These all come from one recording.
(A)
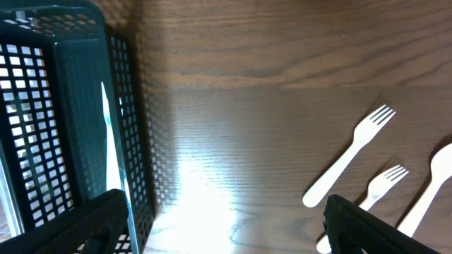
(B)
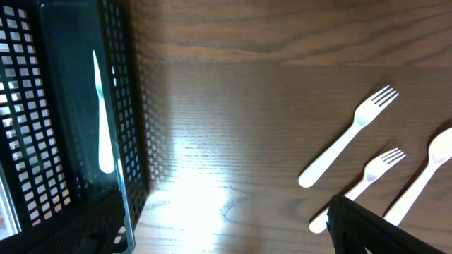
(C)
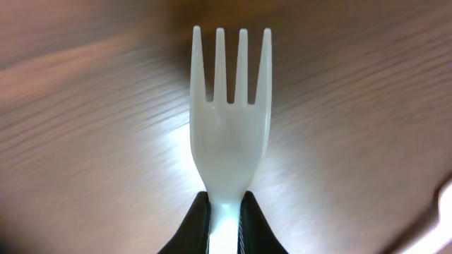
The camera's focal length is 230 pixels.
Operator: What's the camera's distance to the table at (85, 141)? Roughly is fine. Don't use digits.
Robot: Thirteen centimetres
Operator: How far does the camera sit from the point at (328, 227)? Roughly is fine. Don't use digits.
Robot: Sixteen centimetres
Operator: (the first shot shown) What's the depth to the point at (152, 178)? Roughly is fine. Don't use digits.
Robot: Thirty-two centimetres
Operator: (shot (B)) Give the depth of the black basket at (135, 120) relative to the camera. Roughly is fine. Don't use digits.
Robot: Twenty-eight centimetres
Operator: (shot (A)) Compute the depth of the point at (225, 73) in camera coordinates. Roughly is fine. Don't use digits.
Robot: Twenty-nine centimetres
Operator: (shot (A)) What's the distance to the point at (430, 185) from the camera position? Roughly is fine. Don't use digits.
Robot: Thirty centimetres
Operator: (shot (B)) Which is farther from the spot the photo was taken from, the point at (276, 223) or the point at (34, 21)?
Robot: The point at (276, 223)
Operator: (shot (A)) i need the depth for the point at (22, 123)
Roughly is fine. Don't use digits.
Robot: Twenty-five centimetres
